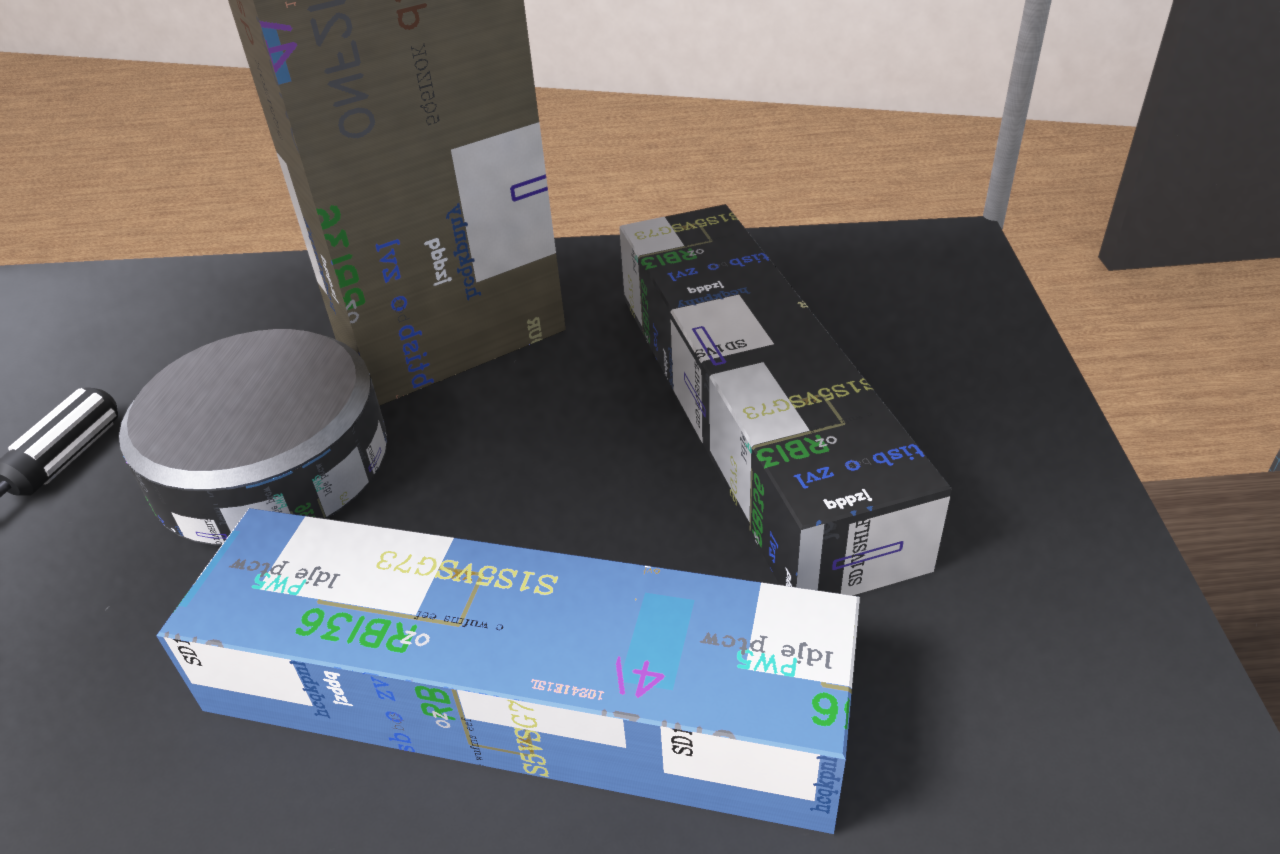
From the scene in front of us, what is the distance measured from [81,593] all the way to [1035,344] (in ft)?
1.183

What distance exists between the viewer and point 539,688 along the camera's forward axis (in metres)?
0.243

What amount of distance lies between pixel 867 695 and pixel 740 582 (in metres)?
0.053

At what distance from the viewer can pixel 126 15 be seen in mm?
4049

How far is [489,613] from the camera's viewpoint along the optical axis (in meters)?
0.262

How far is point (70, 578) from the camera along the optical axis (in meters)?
0.329

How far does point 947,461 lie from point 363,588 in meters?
0.203

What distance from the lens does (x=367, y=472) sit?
0.348 metres

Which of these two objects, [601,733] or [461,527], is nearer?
[601,733]

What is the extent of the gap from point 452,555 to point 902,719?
0.438 ft

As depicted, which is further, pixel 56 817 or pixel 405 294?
pixel 405 294

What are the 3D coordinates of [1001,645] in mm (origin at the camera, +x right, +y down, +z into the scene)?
(106, 64, 290)

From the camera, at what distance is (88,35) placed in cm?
416.8

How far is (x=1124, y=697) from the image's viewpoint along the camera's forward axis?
275mm

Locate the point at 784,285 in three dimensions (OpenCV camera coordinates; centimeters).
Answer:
(5.4, -5.3, 36.9)

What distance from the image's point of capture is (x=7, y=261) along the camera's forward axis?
2.965 m

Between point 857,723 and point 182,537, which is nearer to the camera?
point 857,723
